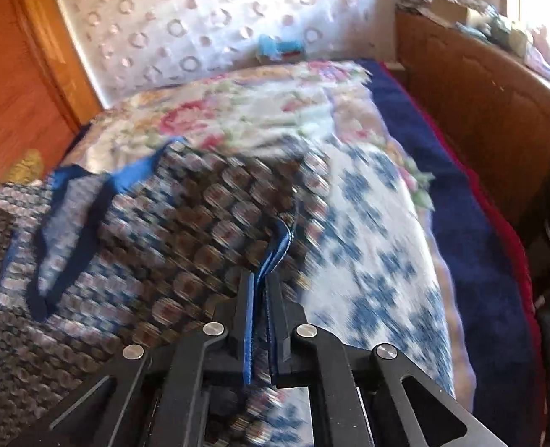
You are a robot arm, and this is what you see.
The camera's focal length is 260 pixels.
**Question:** What's the depth to the bed near x=474, y=207 (inches)? Leave out the unit.
**Answer:** 18.1

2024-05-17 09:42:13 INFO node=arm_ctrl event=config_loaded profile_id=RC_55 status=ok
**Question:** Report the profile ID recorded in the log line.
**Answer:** RC_55

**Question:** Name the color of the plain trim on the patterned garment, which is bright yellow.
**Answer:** It's blue, not yellow.

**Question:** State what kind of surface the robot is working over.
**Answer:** A bed with layered fabrics

**Question:** depth check: the spot at x=115, y=205 vs the spot at x=335, y=380, which is farther
**Answer:** spot at x=115, y=205

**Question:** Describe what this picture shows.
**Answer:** A black two-fingered gripper reaches over a dark patterned garment with blue trim, spread on floral and blue-and-white fabrics on a bed.

**Question:** Can you tell if the spot at x=358, y=4 is closer to the camera than the spot at x=311, y=129?
**Answer:** No

**Question:** is the spot at x=248, y=243 behind the spot at x=284, y=5 depth-wise
**Answer:** No

